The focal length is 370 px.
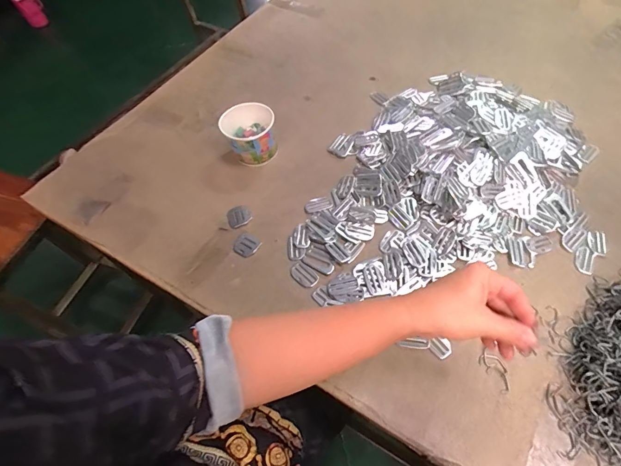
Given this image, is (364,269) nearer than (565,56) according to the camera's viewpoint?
Yes

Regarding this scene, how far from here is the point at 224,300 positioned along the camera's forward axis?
552 millimetres

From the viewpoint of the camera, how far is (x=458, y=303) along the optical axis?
30.7 centimetres

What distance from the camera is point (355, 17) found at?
35.65 inches

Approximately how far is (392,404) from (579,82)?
29.80 inches

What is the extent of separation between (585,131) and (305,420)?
2.387ft

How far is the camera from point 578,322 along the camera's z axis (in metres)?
0.458

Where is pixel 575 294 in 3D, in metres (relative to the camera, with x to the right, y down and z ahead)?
(0.373, 0.086, 0.482)

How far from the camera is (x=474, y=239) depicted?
21.09 inches

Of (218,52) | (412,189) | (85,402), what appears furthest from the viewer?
(218,52)

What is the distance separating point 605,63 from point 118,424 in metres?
1.043

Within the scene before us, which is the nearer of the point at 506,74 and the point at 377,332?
the point at 377,332

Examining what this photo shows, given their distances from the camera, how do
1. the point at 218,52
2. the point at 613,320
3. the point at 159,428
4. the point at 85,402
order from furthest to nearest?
the point at 218,52 > the point at 613,320 > the point at 159,428 > the point at 85,402

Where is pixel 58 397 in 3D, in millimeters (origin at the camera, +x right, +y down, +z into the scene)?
(-148, 97, 233)

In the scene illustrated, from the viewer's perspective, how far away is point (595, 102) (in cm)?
68.9

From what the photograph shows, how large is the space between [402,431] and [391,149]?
0.450 metres

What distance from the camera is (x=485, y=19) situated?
2.908 feet

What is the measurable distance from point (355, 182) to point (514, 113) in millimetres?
328

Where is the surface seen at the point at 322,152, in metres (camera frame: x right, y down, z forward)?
(0.025, -0.153, 0.703)

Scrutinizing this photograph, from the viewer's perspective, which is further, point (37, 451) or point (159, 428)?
point (159, 428)

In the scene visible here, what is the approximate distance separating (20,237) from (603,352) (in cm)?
115.6

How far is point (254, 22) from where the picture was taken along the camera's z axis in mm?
974

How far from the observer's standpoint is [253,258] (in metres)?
0.590
